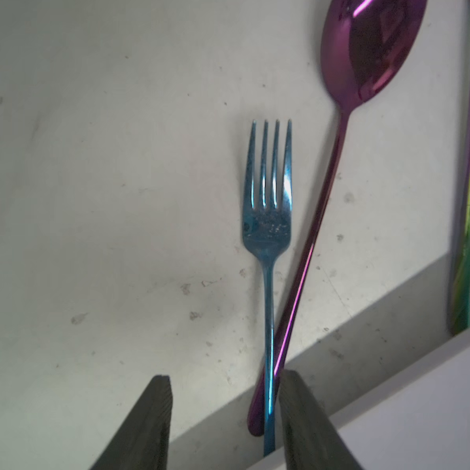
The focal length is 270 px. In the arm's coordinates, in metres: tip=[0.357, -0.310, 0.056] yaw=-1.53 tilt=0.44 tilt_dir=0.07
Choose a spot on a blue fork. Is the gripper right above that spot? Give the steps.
Blue fork: at (267, 216)
Going straight down, the gripper lands at: (207, 337)
Error right in the picture ≈ 0.028 m
Error up in the picture ≈ 0.056 m
Picture right, in the arm's axes = (cos(yaw), sin(yaw)) = (cos(-1.53), sin(-1.53)) = (0.041, -0.999)
Picture up, in the arm's axes = (-sin(yaw), cos(yaw)) = (0.999, 0.041)
Move = error right × picture right + error up × picture up = 0.028 × (0.041, -0.999) + 0.056 × (0.999, 0.041) = (0.057, -0.026) m
Goal = tip + move = (0.357, -0.310) + (0.057, -0.026) = (0.414, -0.336) m
Distance to move = √(0.057² + (-0.026)²) = 0.063 m
Lined up (within 0.02 m)? 0.063 ≥ 0.02, so no
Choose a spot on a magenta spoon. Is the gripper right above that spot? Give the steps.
Magenta spoon: at (373, 49)
Going straight down, the gripper lands at: (207, 337)
Error right in the picture ≈ 0.072 m
Error up in the picture ≈ 0.123 m
Picture right, in the arm's axes = (cos(yaw), sin(yaw)) = (cos(-1.53), sin(-1.53)) = (0.041, -0.999)
Picture up, in the arm's axes = (-sin(yaw), cos(yaw)) = (0.999, 0.041)
Move = error right × picture right + error up × picture up = 0.072 × (0.041, -0.999) + 0.123 × (0.999, 0.041) = (0.126, -0.067) m
Goal = tip + move = (0.357, -0.310) + (0.126, -0.067) = (0.483, -0.377) m
Distance to move = √(0.126² + (-0.067)²) = 0.143 m
Lined up (within 0.02 m)? 0.143 ≥ 0.02, so no
